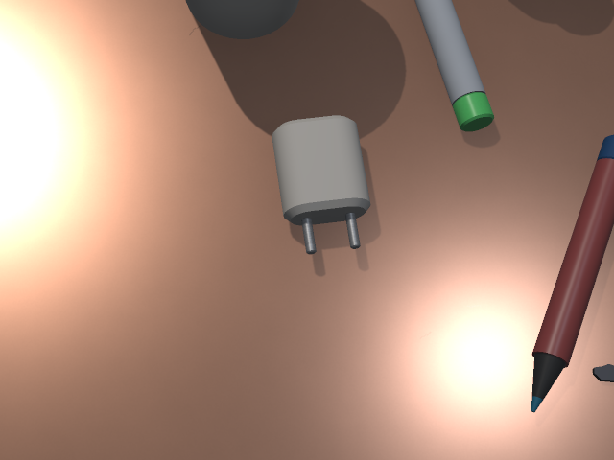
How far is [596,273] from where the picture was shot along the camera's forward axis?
0.471 m

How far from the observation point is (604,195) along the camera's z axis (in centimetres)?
48.1

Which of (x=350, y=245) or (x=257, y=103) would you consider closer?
(x=350, y=245)

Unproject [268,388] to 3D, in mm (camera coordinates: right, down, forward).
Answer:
(-16, 66, 460)

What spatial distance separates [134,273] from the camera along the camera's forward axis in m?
0.475

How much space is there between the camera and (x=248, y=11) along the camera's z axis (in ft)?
1.597

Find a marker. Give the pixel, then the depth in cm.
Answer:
(576, 277), 46.7 cm

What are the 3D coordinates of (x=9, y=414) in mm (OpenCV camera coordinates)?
(-122, 75, 452)

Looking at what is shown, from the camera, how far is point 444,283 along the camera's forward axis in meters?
0.480

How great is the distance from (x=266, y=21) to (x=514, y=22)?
0.393 feet

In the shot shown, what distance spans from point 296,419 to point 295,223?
0.084m

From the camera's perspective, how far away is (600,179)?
1.590ft

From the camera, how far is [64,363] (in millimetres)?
460

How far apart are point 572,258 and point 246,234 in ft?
0.461

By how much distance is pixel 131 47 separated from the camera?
513 millimetres

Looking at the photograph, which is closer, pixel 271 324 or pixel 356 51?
pixel 271 324

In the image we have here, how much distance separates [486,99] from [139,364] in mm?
193
